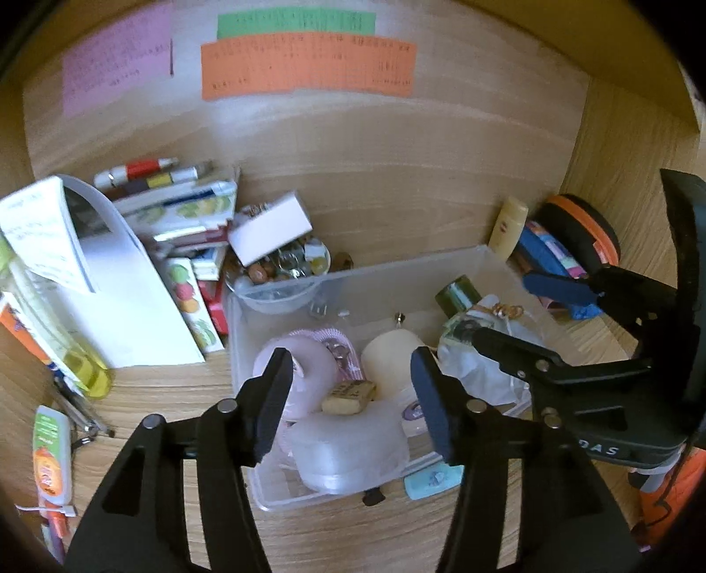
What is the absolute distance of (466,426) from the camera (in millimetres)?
70

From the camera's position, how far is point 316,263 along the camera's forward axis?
25.8 cm

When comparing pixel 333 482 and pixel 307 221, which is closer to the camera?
pixel 333 482

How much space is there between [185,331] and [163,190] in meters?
0.12

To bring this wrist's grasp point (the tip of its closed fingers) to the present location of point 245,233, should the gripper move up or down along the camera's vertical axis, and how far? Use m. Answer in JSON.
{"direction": "up", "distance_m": 0.079}

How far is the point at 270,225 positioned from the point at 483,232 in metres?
0.32

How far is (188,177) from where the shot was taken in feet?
0.61

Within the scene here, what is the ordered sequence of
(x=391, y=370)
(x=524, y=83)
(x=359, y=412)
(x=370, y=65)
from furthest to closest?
(x=524, y=83) → (x=370, y=65) → (x=391, y=370) → (x=359, y=412)

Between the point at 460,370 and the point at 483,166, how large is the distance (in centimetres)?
26.6

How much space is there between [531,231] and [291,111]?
350 mm

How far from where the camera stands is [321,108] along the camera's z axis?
22.1 cm

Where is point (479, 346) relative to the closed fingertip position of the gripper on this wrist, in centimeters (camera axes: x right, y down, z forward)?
(7.1, -0.1, 0.8)

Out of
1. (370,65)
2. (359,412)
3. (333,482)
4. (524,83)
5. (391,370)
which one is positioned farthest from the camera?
(524,83)

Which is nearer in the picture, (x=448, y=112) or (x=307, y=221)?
(x=307, y=221)

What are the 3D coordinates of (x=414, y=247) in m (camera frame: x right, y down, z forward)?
(0.085, -0.053, 0.369)

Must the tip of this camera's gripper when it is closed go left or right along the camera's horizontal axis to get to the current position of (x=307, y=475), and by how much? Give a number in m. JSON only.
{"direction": "left", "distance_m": 0.022}

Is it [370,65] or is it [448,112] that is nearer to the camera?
[370,65]

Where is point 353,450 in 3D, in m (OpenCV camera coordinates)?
(0.000, 0.075, 0.107)

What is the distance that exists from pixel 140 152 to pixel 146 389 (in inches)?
9.39

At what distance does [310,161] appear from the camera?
10.14 inches

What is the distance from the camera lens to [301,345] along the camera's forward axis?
0.586ft

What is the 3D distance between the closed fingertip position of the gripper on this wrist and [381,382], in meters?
0.06

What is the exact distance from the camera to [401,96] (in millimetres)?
227

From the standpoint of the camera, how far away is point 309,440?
0.368ft

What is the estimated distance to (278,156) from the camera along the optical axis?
0.802ft

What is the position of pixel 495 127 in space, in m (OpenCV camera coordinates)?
(0.179, -0.201, 0.267)

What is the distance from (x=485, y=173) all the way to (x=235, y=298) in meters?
0.34
